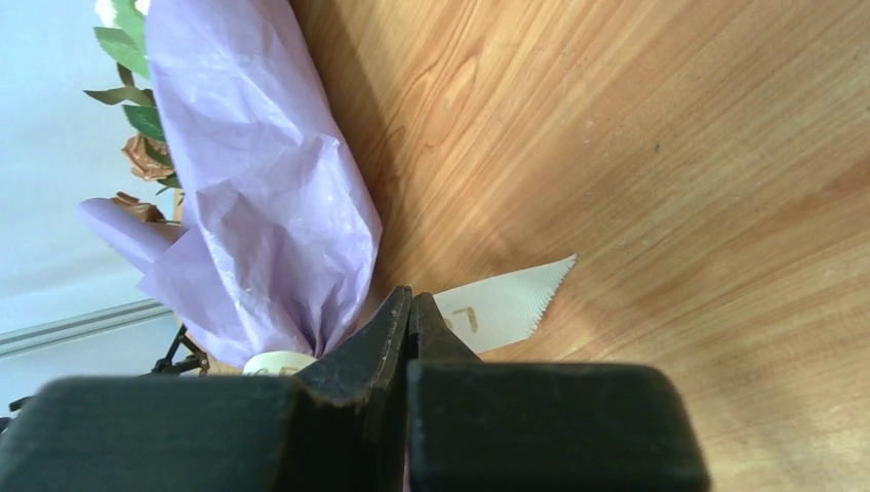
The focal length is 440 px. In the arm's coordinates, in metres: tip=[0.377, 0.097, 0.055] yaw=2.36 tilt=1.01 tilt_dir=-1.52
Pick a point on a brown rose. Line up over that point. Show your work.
Brown rose: pixel (149, 169)
Where the gripper would land: (480, 275)
Error right in the picture: about -0.359 m
Error up in the picture: about 0.020 m
Picture right, in the arm's axes = (cos(yaw), sin(yaw)) = (cos(2.36), sin(2.36)) = (-0.710, 0.704)
Picture up, in the arm's axes = (-sin(yaw), cos(yaw)) = (-0.704, -0.710)
Move = error right * picture right + error up * picture up = -0.359 * (-0.710, 0.704) + 0.020 * (-0.704, -0.710) = (0.241, -0.267) m
Goal = tip + move = (0.377, 0.097) + (0.241, -0.267) = (0.618, -0.170) m
Length of the move = sqrt(0.241^2 + (-0.267)^2) = 0.360 m
Already lined up (within 0.02 m)? 0.360 >= 0.02, so no
